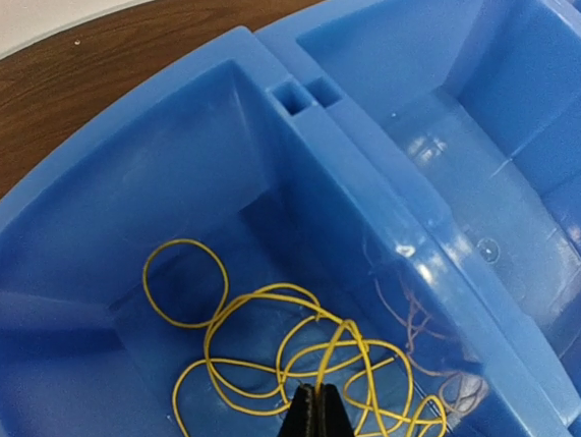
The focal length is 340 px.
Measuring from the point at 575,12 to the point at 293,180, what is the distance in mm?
175

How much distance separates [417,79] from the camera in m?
0.192

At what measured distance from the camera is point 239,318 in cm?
18.2

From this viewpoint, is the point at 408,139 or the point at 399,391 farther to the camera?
the point at 408,139

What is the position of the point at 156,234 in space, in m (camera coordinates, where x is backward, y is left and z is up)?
(-0.159, 0.066, -0.008)

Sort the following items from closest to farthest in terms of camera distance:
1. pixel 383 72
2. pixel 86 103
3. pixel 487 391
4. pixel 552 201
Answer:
pixel 487 391 → pixel 383 72 → pixel 552 201 → pixel 86 103

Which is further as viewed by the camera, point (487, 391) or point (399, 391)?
point (399, 391)

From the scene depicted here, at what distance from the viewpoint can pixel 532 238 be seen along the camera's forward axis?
0.190 meters

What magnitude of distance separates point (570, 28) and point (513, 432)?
179mm

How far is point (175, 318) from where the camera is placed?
0.600 feet

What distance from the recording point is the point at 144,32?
263mm

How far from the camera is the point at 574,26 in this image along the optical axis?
110mm

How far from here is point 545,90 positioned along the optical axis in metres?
0.148

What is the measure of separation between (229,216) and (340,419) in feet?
0.460

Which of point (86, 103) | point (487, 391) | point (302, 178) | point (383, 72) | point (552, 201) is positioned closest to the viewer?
point (487, 391)

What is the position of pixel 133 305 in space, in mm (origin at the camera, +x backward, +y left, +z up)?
(-186, 94, -51)

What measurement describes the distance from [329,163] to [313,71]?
0.117ft

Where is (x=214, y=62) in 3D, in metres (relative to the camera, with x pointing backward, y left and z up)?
(-0.098, 0.024, 0.048)

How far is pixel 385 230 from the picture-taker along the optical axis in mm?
81

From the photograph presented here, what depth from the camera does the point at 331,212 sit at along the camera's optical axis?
10.8 cm

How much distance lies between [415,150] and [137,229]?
17.2 centimetres

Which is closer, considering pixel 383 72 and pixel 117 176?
pixel 117 176

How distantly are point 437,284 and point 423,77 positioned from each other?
16.7 cm
